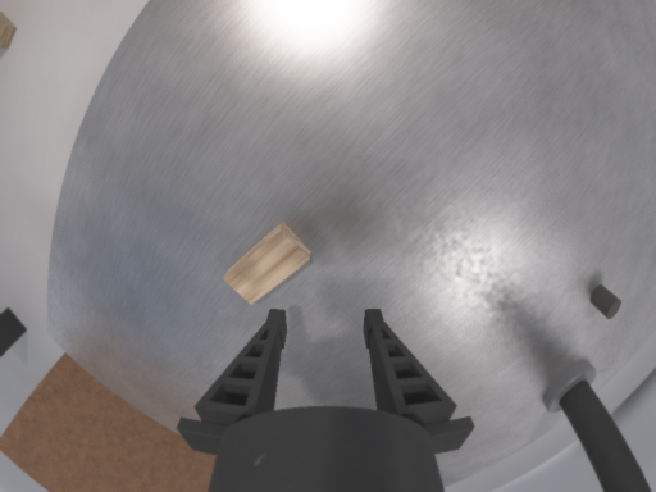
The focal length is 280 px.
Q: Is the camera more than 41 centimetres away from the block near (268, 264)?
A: No.
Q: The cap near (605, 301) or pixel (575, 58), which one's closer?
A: Pixel (575, 58).
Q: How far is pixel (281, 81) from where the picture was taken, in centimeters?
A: 13.7 centimetres.
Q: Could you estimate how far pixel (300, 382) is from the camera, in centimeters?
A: 23.3 centimetres.
